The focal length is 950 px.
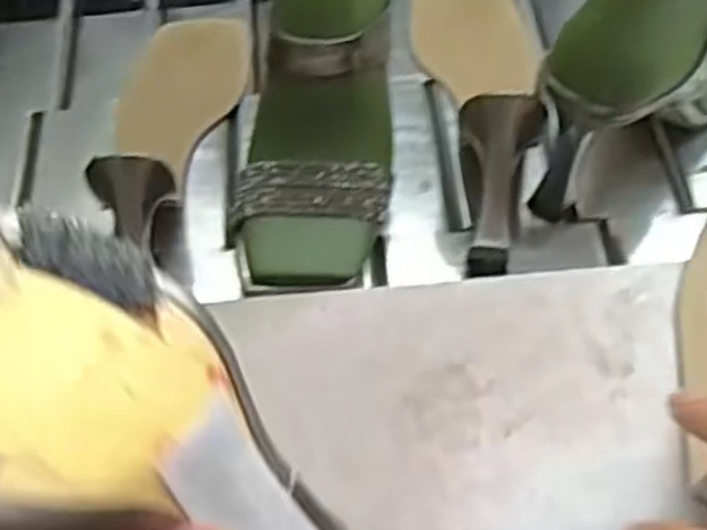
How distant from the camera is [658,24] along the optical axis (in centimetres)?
47.0

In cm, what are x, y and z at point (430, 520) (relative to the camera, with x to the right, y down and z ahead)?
(3.0, 10.3, 38.3)

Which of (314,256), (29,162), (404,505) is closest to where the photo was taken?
(404,505)

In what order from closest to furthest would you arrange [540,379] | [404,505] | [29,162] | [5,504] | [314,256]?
1. [5,504]
2. [404,505]
3. [540,379]
4. [314,256]
5. [29,162]

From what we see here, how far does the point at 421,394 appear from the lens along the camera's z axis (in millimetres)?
416

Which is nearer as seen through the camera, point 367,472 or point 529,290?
point 367,472

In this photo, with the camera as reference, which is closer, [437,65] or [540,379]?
[540,379]

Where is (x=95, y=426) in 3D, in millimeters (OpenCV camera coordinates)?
(-55, 34, 194)

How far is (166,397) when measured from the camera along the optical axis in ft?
0.69

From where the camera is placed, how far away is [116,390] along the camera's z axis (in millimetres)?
201

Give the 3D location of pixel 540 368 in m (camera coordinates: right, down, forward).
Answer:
(0.081, 0.046, 0.428)

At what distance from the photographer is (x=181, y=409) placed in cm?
21.1

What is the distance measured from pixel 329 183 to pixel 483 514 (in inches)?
7.87

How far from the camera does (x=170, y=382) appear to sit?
21.1cm

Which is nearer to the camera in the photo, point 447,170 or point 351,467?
point 351,467

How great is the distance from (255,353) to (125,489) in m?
0.23

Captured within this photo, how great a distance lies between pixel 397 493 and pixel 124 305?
210 mm

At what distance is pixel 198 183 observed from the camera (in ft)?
1.90

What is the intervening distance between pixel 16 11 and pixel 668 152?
1.706 feet

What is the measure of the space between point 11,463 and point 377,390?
0.829 ft

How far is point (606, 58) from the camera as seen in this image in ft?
1.54

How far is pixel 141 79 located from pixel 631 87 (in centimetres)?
30.8

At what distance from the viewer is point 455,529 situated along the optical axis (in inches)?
15.00
